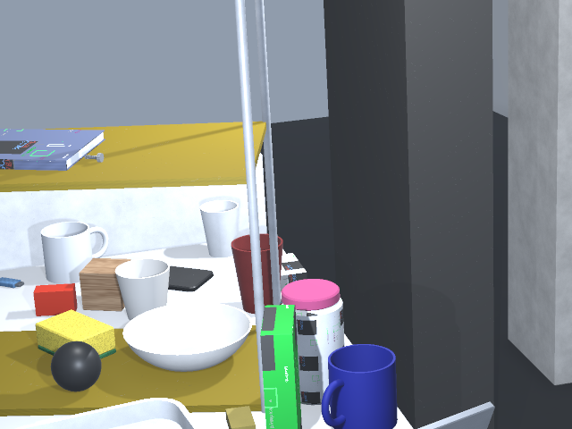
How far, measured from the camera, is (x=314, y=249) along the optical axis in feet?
16.392

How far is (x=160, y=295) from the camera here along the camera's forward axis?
6.731 ft

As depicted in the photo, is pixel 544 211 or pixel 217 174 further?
pixel 544 211

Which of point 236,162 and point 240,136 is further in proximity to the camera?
point 240,136

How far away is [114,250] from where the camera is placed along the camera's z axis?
244.1 cm

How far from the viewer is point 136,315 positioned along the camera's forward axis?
6.750ft

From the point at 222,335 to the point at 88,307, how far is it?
277mm

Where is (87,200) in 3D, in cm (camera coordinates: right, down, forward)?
(-34.7, -2.4, 240.0)

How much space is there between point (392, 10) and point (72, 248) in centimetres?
97.5

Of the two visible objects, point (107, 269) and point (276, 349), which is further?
point (107, 269)

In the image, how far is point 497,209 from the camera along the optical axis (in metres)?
5.305

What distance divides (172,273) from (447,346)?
0.992 m

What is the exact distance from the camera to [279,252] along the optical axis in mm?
2048

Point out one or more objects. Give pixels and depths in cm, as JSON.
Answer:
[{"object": "cube", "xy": [101, 285], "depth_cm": 210.0}]

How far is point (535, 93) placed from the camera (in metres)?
3.730

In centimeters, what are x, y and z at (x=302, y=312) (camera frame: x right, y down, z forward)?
(2.1, 12.3, 173.6)

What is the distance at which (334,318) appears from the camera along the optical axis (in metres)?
1.747

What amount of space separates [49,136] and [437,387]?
1.471 m
